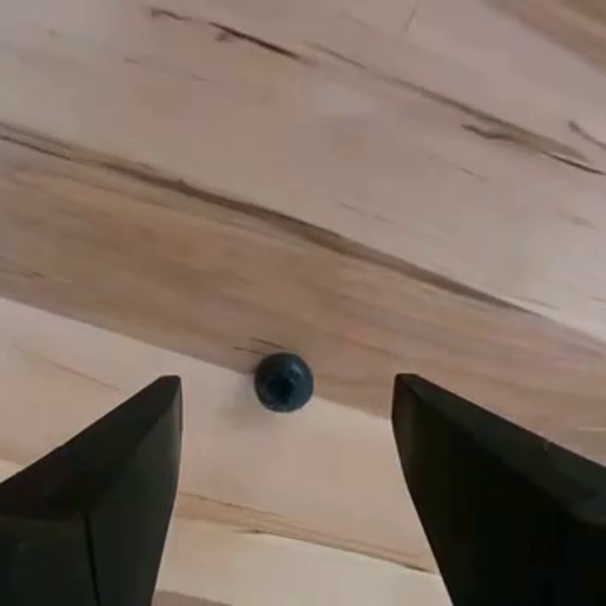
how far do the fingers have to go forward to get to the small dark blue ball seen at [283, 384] 0.030 meters
